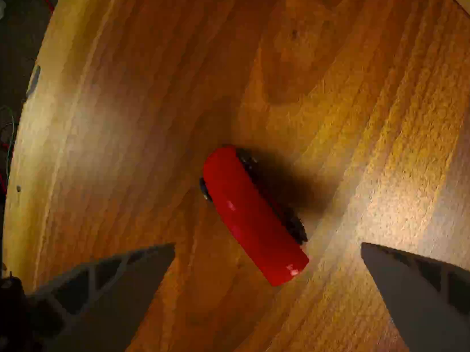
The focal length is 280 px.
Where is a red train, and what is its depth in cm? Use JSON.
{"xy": [254, 214], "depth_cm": 12.4}
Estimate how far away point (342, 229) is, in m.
0.160
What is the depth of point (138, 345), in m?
0.172
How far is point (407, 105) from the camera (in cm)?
15.2
